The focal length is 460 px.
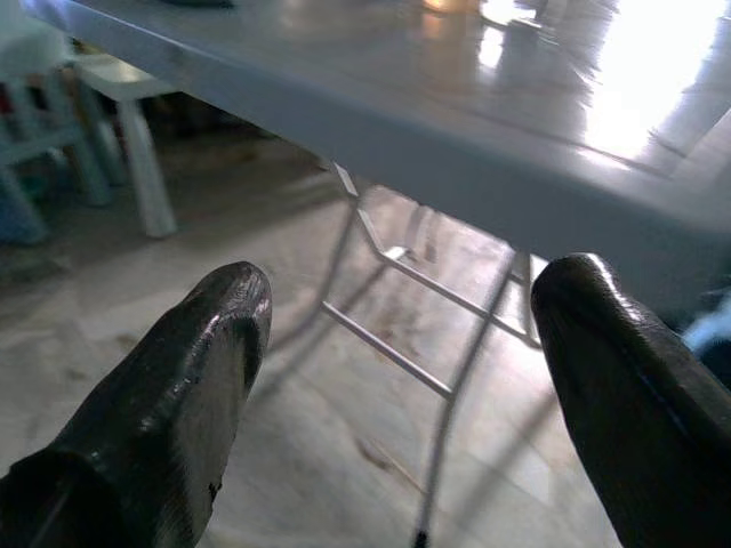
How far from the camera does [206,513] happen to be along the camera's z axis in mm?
73

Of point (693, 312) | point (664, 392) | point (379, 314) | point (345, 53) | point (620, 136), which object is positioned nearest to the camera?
point (664, 392)

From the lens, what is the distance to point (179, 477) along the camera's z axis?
63 millimetres

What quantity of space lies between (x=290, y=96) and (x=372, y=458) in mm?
749

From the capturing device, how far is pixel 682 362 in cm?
6.5

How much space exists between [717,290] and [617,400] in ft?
0.423

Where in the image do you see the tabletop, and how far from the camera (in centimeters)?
(457,125), 22.6 centimeters

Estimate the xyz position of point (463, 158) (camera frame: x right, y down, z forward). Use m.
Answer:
(0.047, -0.055, 0.223)

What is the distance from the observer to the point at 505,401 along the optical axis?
96.7cm

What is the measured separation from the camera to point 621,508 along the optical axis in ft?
0.236

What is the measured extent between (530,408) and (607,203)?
869 millimetres

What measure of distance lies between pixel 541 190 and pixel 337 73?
156 mm

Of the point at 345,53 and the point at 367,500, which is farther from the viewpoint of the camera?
the point at 367,500

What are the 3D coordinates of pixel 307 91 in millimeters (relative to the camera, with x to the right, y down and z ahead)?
(-35, -108, 277)

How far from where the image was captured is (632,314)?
7.5cm

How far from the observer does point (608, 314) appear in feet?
0.251

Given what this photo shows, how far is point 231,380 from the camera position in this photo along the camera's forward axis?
8.0cm

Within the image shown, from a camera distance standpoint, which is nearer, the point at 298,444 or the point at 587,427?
the point at 587,427
